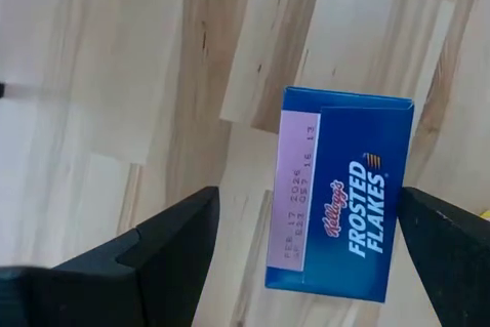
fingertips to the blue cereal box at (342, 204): 10 millimeters
